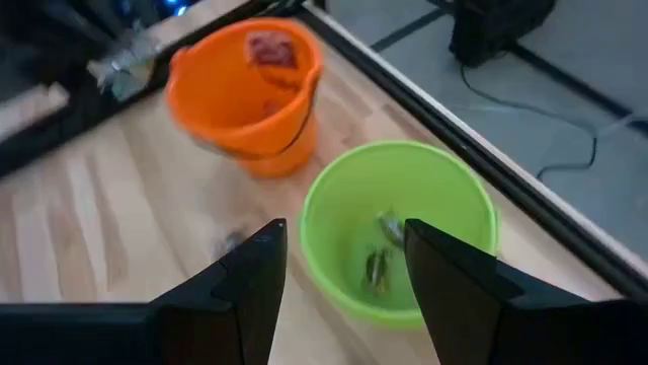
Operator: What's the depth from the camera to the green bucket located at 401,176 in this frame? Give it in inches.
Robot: 12.4
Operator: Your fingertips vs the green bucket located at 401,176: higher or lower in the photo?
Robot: lower
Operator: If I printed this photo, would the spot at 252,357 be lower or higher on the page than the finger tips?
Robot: lower
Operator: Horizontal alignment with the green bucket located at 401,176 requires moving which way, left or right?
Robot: right
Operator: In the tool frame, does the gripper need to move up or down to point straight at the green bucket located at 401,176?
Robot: down
